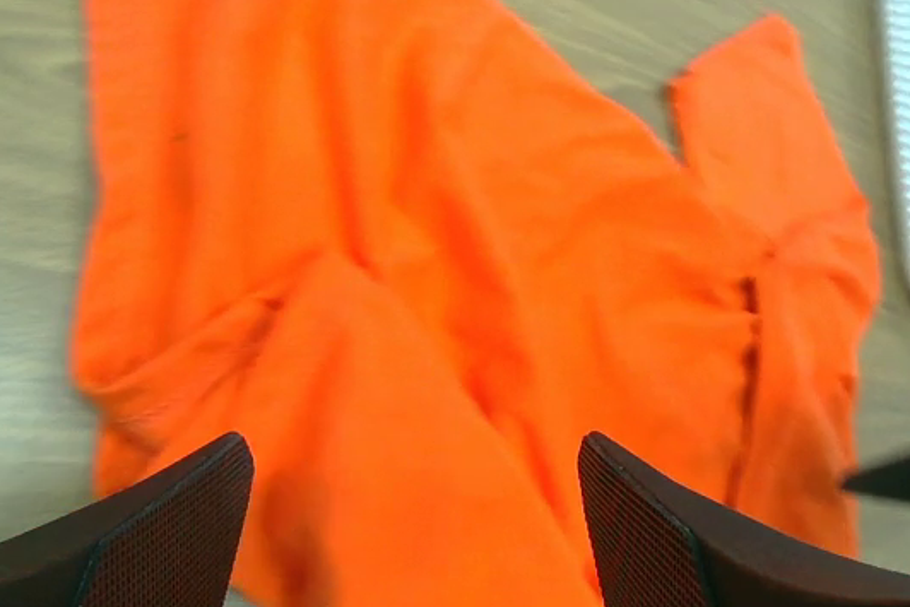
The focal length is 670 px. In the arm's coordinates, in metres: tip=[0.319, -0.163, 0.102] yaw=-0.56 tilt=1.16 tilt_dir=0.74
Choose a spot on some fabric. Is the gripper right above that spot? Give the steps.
Fabric: at (390, 252)
Spot straight below the gripper: (291, 460)
Gap right in the picture ≈ 0.036 m
Gap up in the picture ≈ 0.079 m
Picture right, in the arm's axes = (cos(yaw), sin(yaw)) = (cos(-0.56), sin(-0.56)) = (0.847, -0.531)
Picture up, in the arm's axes = (-sin(yaw), cos(yaw)) = (0.531, 0.847)
Move = gap right × picture right + gap up × picture up = 0.036 × (0.847, -0.531) + 0.079 × (0.531, 0.847) = (0.072, 0.048) m
New position = tip + move = (0.319, -0.163) + (0.072, 0.048) = (0.391, -0.115) m
Length of the move = √(0.072² + 0.048²) = 0.087 m
Lined up (within 0.02 m)? 0.087 ≥ 0.02, so no
